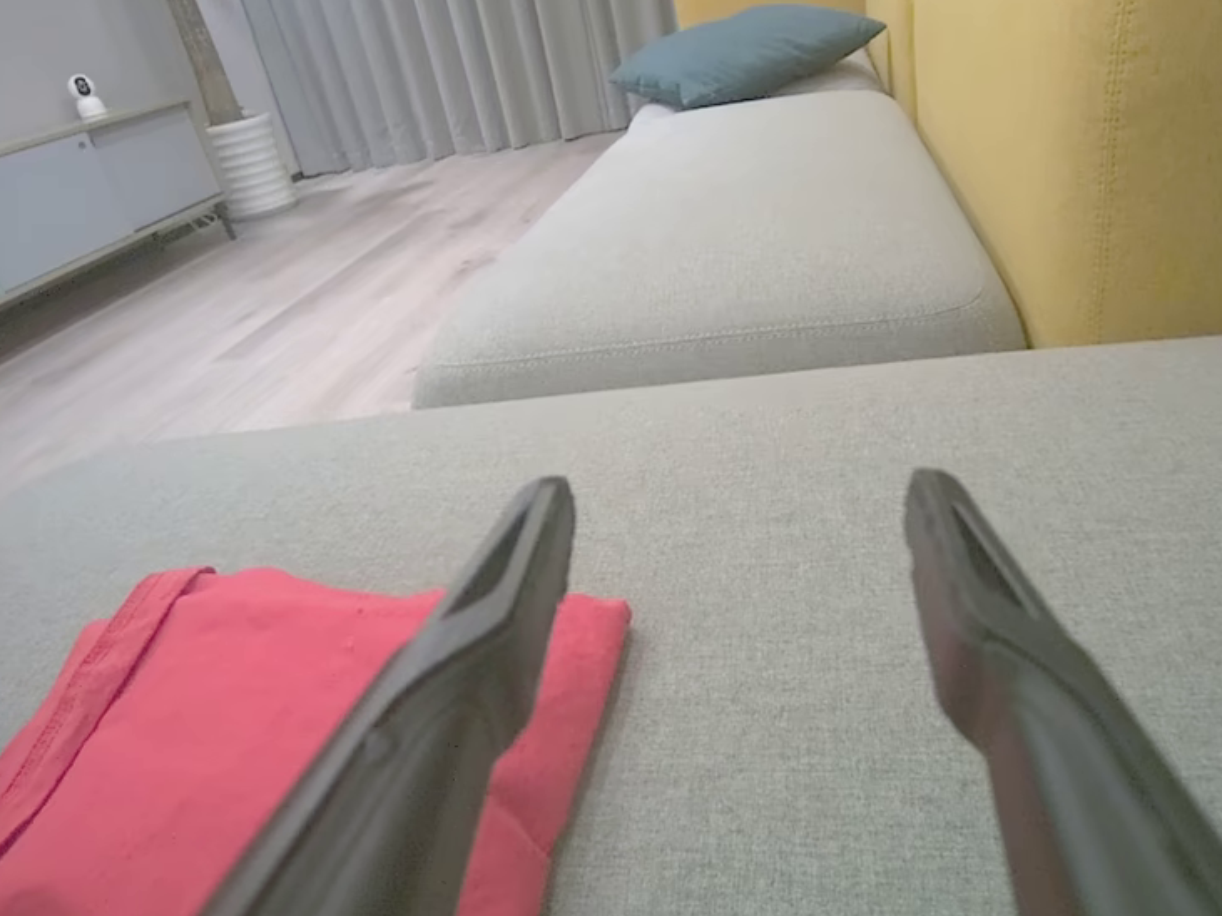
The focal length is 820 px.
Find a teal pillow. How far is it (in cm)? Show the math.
Location: (731, 61)
Edge pixels: (630, 91), (866, 17)
Size in pixels = √((866 - 630)² + (91 - 17)²) = 247 px
Real size ≈ 53.3 cm
Distance = focal length · real size / size in pixels = 820 · 53.3 / 247 = 176.9 cm
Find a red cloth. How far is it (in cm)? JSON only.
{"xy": [69, 866], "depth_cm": 23.5}
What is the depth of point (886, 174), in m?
0.995
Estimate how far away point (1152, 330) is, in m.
0.604
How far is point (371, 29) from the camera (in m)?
3.655
